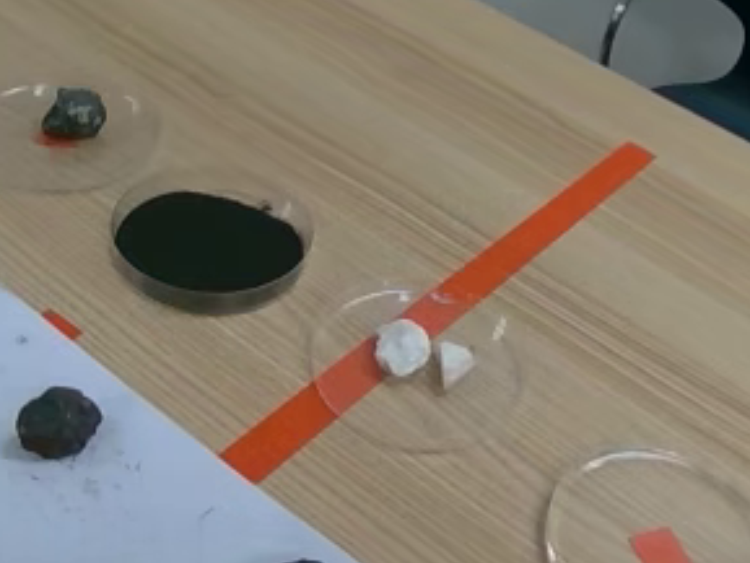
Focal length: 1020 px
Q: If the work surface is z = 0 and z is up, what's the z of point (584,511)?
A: 0.000 m.
